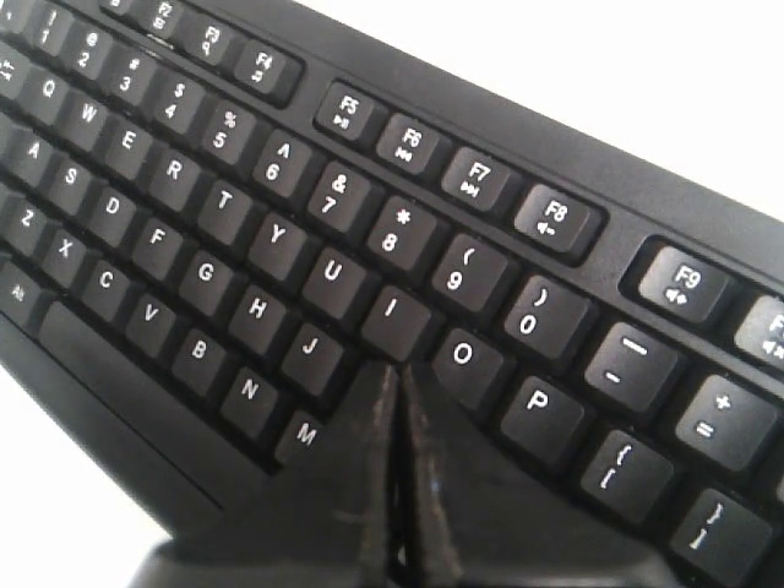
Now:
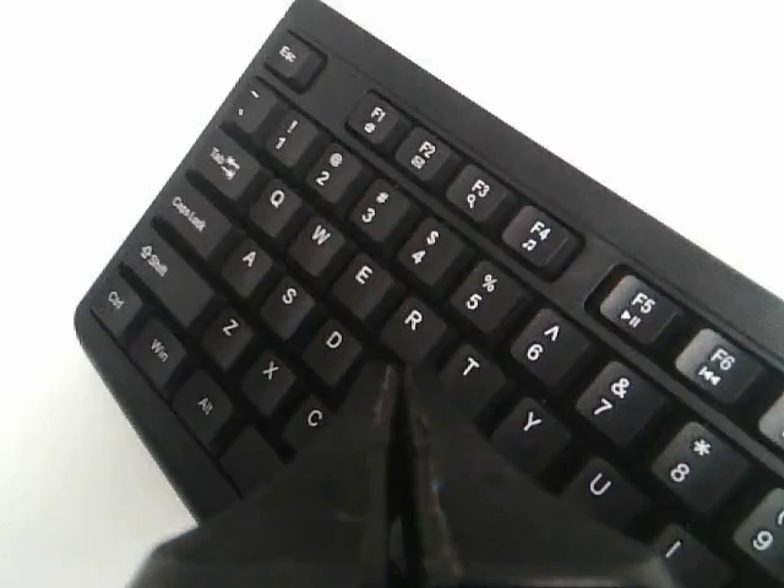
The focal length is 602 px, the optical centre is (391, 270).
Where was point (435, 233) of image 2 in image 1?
[181, 86]
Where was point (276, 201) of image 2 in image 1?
[49, 92]
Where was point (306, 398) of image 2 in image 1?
[97, 263]
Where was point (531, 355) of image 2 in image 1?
[269, 175]
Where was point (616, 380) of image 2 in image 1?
[335, 177]
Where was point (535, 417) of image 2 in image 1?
[278, 227]
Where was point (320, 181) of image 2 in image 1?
[82, 64]
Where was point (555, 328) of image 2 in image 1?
[285, 146]
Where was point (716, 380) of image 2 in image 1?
[408, 156]
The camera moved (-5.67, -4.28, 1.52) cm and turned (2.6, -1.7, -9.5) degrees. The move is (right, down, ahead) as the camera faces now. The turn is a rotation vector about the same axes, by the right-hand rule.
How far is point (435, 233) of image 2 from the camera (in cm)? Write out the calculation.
In image 1: (181, 86)
Lens distortion: small
Corrected for the turn = (181, 86) rotated by (-2.6, 1.7, 9.5) degrees = (234, 87)
Parallax in x = 234 - 435 = -201 px
Pixels from centre = 234 - 391 = -157 px
Depth = (focal length * move right - pixels from centre * move ahead) / parallax = (602 * (-5.67) - (-157) * 1.52) / (-201) = (-3413.34 - (-238.64)) / (-201) = -3174.7 / (-201) = 15.8 cm
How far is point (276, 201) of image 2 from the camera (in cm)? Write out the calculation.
In image 1: (49, 92)
Lens distortion: small
Corrected for the turn = (49, 92) rotated by (-2.6, 1.7, 9.5) degrees = (107, 73)
Parallax in x = 107 - 276 = -169 px
Pixels from centre = 107 - 391 = -284 px
Depth = (focal length * move right - pixels from centre * move ahead) / parallax = (602 * (-5.67) - (-284) * 1.52) / (-169) = (-3413.34 - (-431.68)) / (-169) = -2981.66 / (-169) = 17.6 cm
